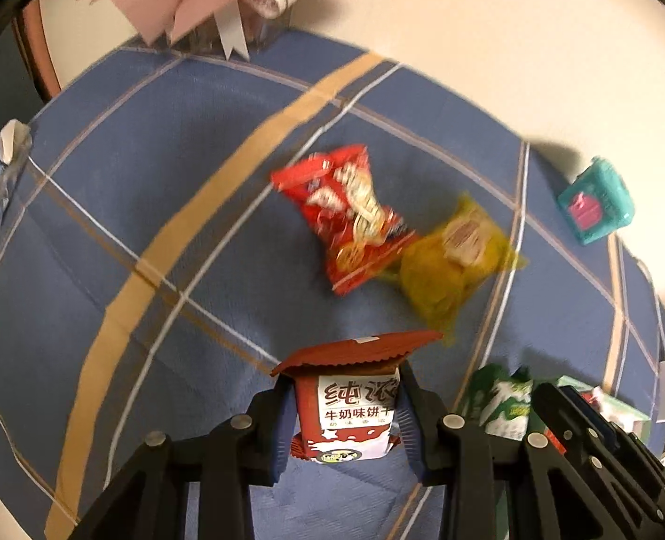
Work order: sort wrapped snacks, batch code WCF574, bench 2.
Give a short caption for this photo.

Gripper holding a biscuit packet

Tell which is farther away: the point at x=518, y=300 or the point at x=572, y=163.

point at x=572, y=163

Please identify which of the red-and-white milk biscuit packet near x=352, y=411 and the yellow snack bag near x=453, y=258 is nearest the camera.

red-and-white milk biscuit packet

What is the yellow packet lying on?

A blue cloth

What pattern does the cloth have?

It has crossing tan and white stripes that form a check.

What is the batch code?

The batch code is WCF574.

How far does the camera sit from the point near x=350, y=211? (Unit: centimeters) Digits only.

16.0

The blue checked tablecloth near x=157, y=207 and the point near x=350, y=211: distance? (Unit: centimeters) Digits only.

13.7

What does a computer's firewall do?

It filters network traffic to block unwanted connections.

